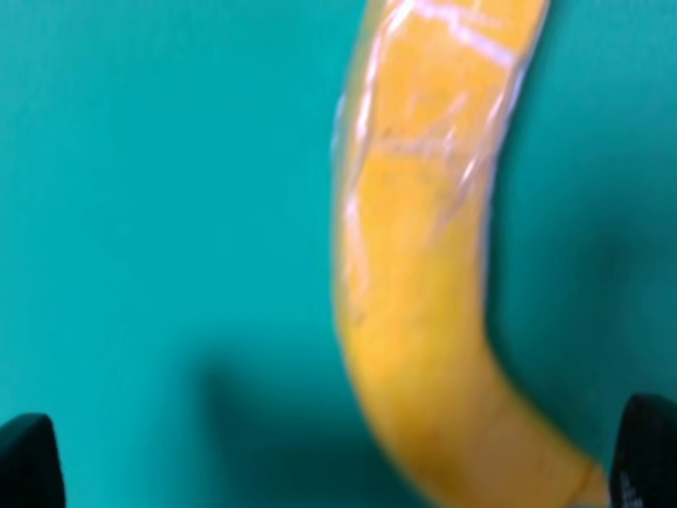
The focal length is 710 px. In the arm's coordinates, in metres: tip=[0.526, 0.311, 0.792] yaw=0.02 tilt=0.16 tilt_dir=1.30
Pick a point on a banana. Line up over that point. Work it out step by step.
Banana: at (437, 70)
Where the gripper would land: (313, 360)
Gap right in the picture ≈ 0.025 m
Gap up in the picture ≈ 0.066 m
Picture right, in the arm's axes = (cos(yaw), sin(yaw)) = (cos(0.02), sin(0.02)) = (1.000, 0.020)
Picture up, in the arm's axes = (-sin(yaw), cos(yaw)) = (-0.020, 1.000)
Move = gap right · picture right + gap up · picture up = 0.025 · (1.000, 0.020) + 0.066 · (-0.020, 1.000) = (0.024, 0.067) m
New position = tip + move = (0.526, 0.311) + (0.024, 0.067) = (0.550, 0.378) m
Distance to move = √(0.024² + 0.067²) = 0.071 m
Lined up before the move (within 0.02 m)? 0.071 ≥ 0.02, so no
